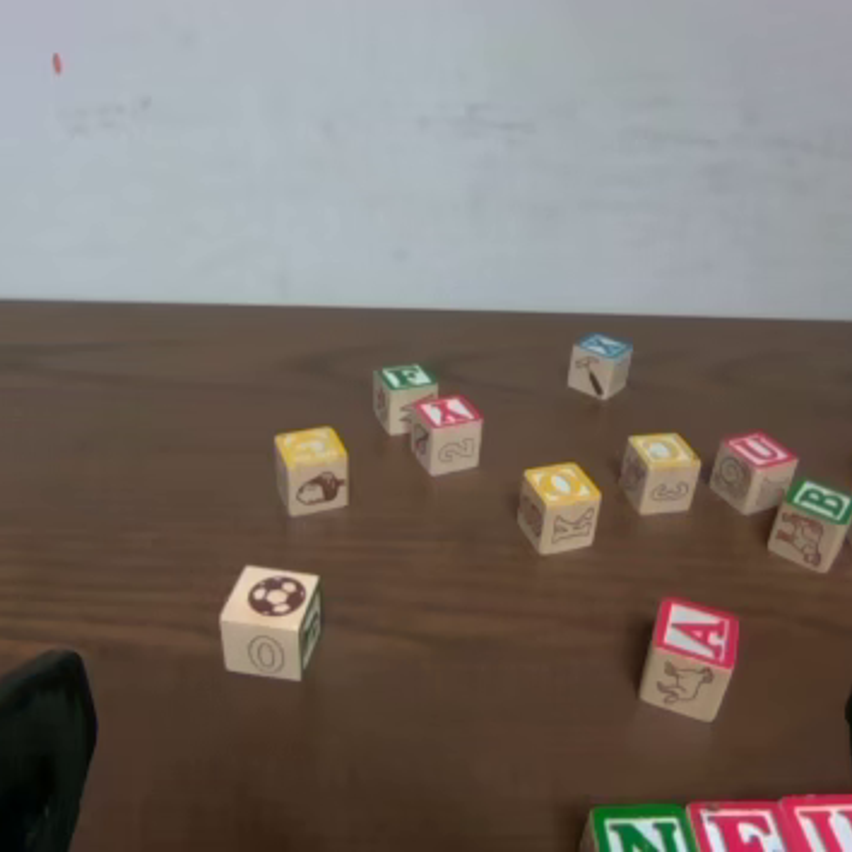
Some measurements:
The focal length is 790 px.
Which is closer to the end-of-arm tool, the red-faced cube at [446, 417] or the block at [270, 619]?
=> the block
